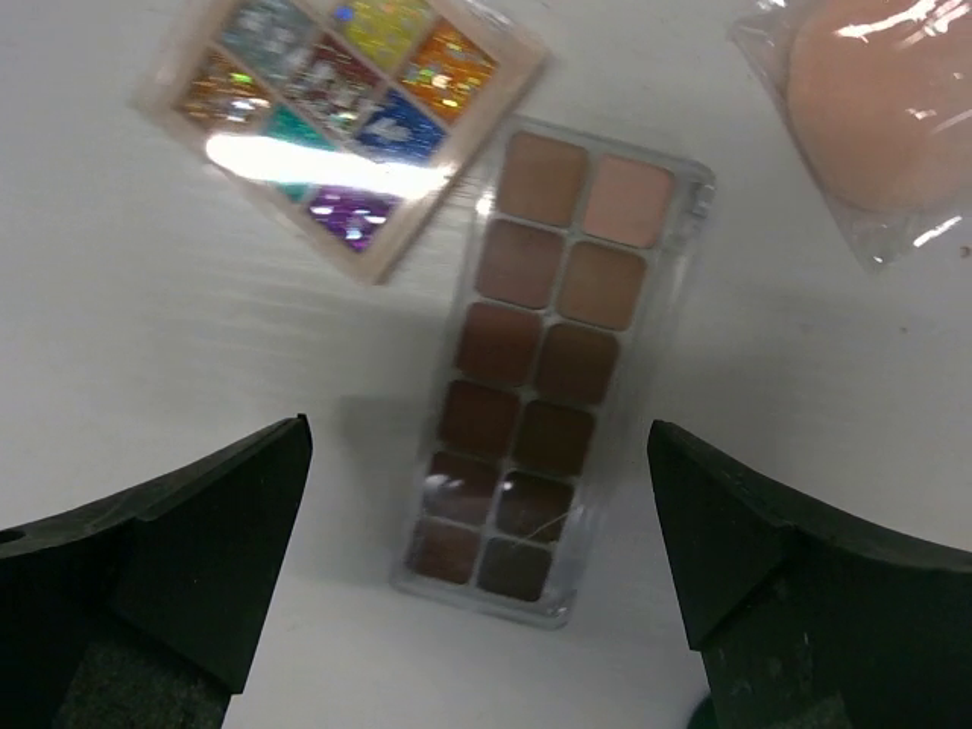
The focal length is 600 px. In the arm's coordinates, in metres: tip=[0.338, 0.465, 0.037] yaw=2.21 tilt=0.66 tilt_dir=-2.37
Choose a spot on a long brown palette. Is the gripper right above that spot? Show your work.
Long brown palette: at (539, 441)
Going straight down, the gripper lands at: (483, 418)
Error right in the picture ~ 0.015 m
Error up in the picture ~ -0.006 m
Picture right, in the arm's axes = (cos(yaw), sin(yaw)) = (cos(2.21), sin(2.21)) = (-0.597, 0.803)
Picture up, in the arm's axes = (-sin(yaw), cos(yaw)) = (-0.803, -0.597)
Move = error right * picture right + error up * picture up = 0.015 * (-0.597, 0.803) + (-0.006) * (-0.803, -0.597) = (-0.004, 0.016) m
Goal = tip + move = (0.338, 0.465) + (-0.004, 0.016) = (0.334, 0.481) m
Distance to move = sqrt((-0.004)**2 + 0.016**2) = 0.016 m
Lined up (within 0.02 m)? 0.016 < 0.02, so yes
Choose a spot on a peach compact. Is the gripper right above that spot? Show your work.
Peach compact: at (889, 114)
Going straight down, the gripper lands at: (483, 418)
Error right in the picture ~ 0.094 m
Error up in the picture ~ 0.077 m
Picture right, in the arm's axes = (cos(yaw), sin(yaw)) = (cos(2.21), sin(2.21)) = (-0.597, 0.803)
Picture up, in the arm's axes = (-sin(yaw), cos(yaw)) = (-0.803, -0.597)
Move = error right * picture right + error up * picture up = 0.094 * (-0.597, 0.803) + 0.077 * (-0.803, -0.597) = (-0.118, 0.030) m
Goal = tip + move = (0.338, 0.465) + (-0.118, 0.030) = (0.220, 0.495) m
Distance to move = sqrt((-0.118)**2 + 0.030**2) = 0.122 m
Lined up (within 0.02 m)? 0.122 >= 0.02, so no
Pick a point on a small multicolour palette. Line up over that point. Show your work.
Small multicolour palette: at (342, 129)
Going straight down, the gripper lands at: (483, 418)
Error right in the picture ~ -0.035 m
Error up in the picture ~ 0.075 m
Picture right, in the arm's axes = (cos(yaw), sin(yaw)) = (cos(2.21), sin(2.21)) = (-0.597, 0.803)
Picture up, in the arm's axes = (-sin(yaw), cos(yaw)) = (-0.803, -0.597)
Move = error right * picture right + error up * picture up = -0.035 * (-0.597, 0.803) + 0.075 * (-0.803, -0.597) = (-0.039, -0.073) m
Goal = tip + move = (0.338, 0.465) + (-0.039, -0.073) = (0.299, 0.392) m
Distance to move = sqrt((-0.039)**2 + (-0.073)**2) = 0.083 m
Lined up already (within 0.02 m)? 0.083 >= 0.02, so no
